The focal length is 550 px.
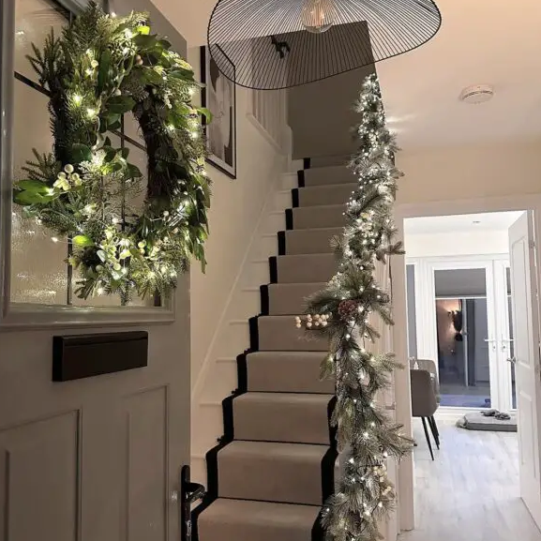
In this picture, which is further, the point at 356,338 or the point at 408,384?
the point at 408,384

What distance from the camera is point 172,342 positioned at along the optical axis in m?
1.46

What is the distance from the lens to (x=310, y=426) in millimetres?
2934

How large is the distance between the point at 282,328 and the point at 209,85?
1585 millimetres

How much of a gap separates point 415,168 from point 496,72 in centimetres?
138

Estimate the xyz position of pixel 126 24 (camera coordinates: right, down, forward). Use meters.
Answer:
(-0.29, -0.50, 1.12)

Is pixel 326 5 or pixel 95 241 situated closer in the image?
pixel 95 241

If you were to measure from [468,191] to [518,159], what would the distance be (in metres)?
0.40

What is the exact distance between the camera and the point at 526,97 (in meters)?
3.16

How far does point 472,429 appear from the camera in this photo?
734 centimetres

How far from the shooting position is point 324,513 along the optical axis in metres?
2.21

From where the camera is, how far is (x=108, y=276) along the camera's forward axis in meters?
1.09

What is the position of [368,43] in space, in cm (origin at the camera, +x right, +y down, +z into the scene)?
(31, -71, 173)

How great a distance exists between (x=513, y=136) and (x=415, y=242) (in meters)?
4.48

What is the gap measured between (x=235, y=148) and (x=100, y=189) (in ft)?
9.54

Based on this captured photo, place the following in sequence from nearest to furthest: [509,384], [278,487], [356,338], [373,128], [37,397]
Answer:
[37,397] → [356,338] → [278,487] → [373,128] → [509,384]

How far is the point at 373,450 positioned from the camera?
2.18m

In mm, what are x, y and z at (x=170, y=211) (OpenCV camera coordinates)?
(-229, -135, 1254)

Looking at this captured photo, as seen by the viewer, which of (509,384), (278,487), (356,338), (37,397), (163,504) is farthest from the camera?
(509,384)

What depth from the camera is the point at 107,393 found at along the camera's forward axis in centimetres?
114

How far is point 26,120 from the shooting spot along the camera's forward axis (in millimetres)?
1006

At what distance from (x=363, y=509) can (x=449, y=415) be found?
6.43 m

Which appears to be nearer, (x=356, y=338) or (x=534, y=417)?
(x=356, y=338)
